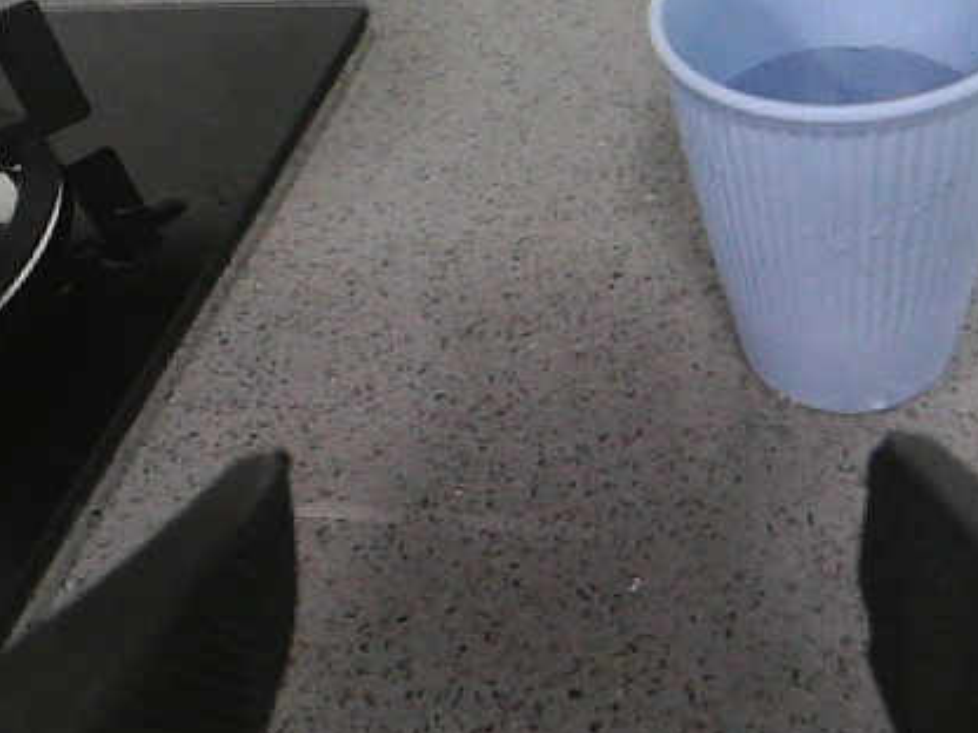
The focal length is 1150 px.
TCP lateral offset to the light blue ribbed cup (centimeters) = 5.4 right
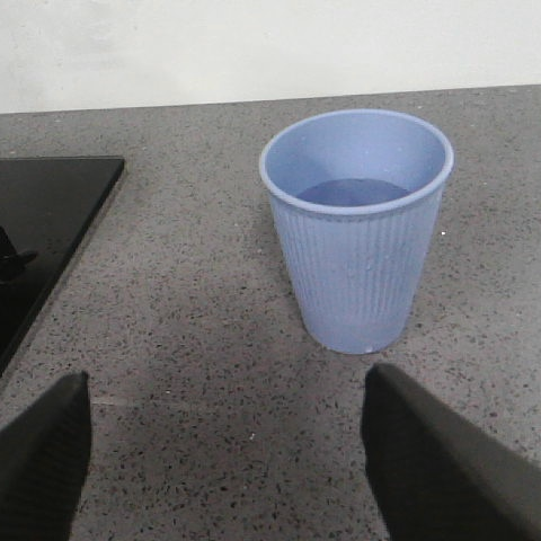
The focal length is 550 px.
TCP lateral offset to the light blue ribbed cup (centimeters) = 5.4 right
